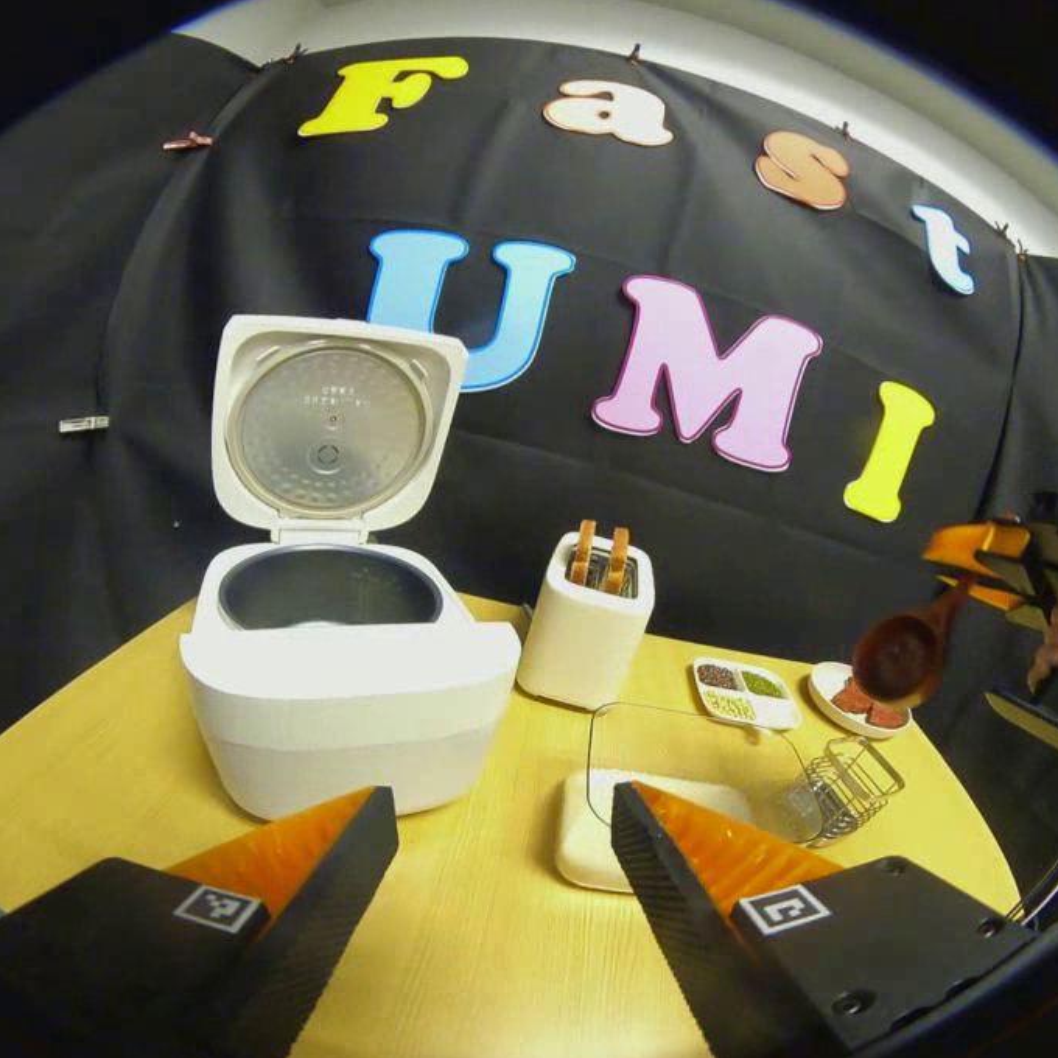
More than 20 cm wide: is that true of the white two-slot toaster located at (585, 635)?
No

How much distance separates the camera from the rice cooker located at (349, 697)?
0.262 m or so.

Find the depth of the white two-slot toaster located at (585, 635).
I'd say 0.518 m.

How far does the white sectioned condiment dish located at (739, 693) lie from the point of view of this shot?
0.614 m, roughly.

